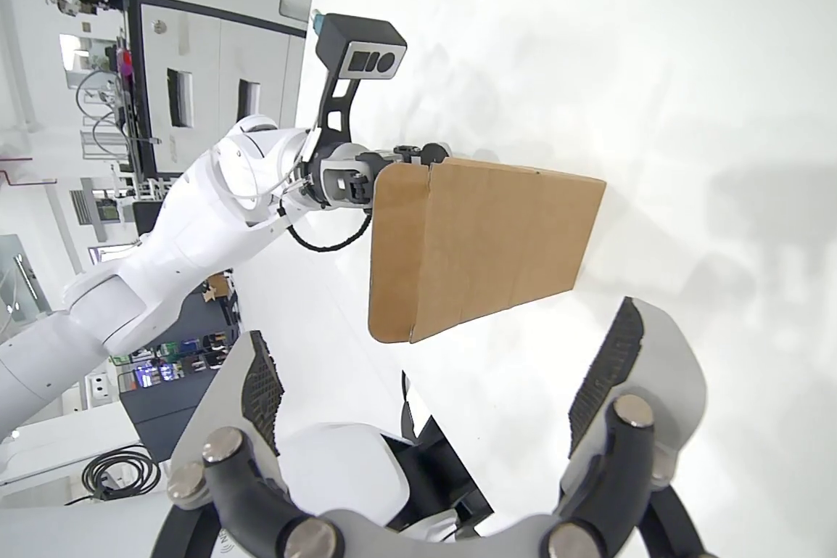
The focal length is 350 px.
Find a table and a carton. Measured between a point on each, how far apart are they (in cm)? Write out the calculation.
Table: at (725, 86), depth ≈ 17.3 cm
Carton: at (492, 239), depth ≈ 17.6 cm
Offset in the image plane ≈ 15.4 cm
Depth offset = 17.6 − 17.3 = 0.3 cm
Distance = √(offset in the image plane² + depth offset²) = √(15.4² + 0.3²) = 15.4 cm
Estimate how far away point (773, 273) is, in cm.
17.3
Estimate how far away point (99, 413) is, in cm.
464.1
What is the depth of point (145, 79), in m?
0.690
